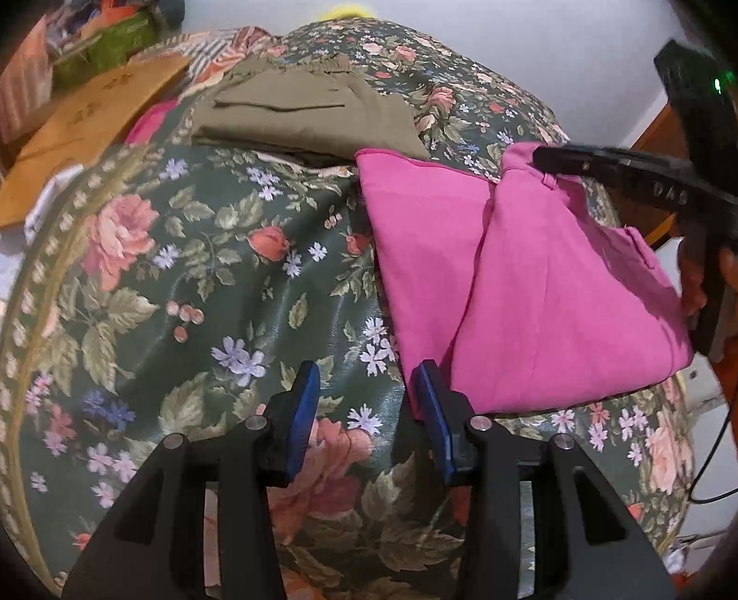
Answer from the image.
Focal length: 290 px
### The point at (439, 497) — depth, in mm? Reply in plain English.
I'd say 92 mm.

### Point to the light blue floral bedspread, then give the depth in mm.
I can't find the light blue floral bedspread in this picture.

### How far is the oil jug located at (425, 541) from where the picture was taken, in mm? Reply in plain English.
The camera can't see the oil jug from here.

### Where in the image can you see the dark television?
This photo doesn't show any dark television.

